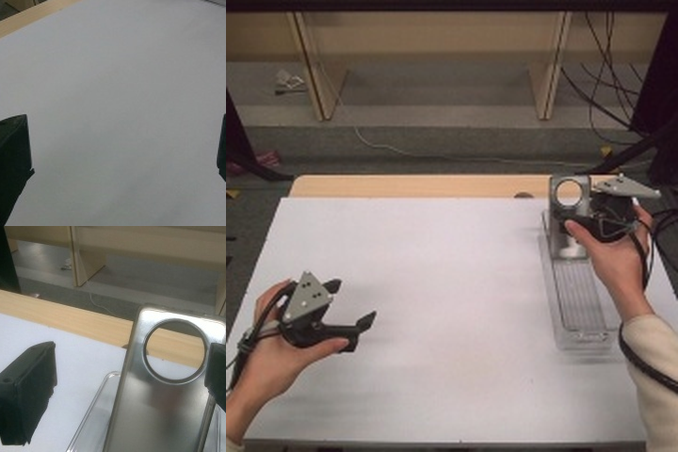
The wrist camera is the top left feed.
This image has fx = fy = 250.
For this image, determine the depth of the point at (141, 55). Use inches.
12.4
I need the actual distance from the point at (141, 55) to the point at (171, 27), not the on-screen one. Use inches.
3.2
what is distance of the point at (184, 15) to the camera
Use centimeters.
37.7
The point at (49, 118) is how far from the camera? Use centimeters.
25.4
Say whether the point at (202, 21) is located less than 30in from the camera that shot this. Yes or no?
Yes.
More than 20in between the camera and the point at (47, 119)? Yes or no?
No.
